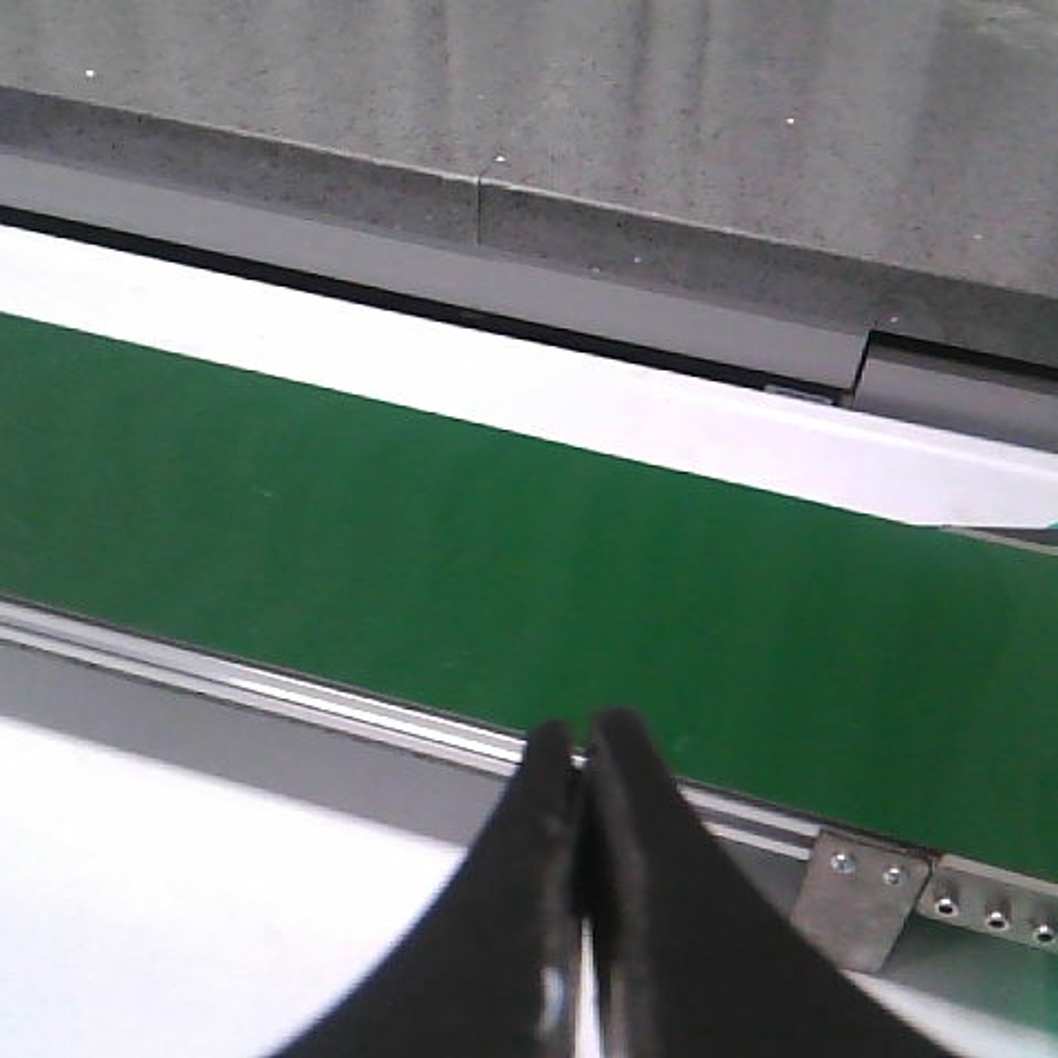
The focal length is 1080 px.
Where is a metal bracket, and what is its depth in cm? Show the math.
Pixel: (862, 882)
Edge pixels: (803, 885), (908, 918)
Apparent span = √((908 - 803)² + (918 - 885)²) = 110 px
Actual span ≈ 3.3 cm
Depth = focal length · actual span / apparent span = 1080 · 3.3 / 110 = 32.4 cm
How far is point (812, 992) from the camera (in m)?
0.066
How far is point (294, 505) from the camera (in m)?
0.415
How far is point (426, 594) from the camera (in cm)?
38.6
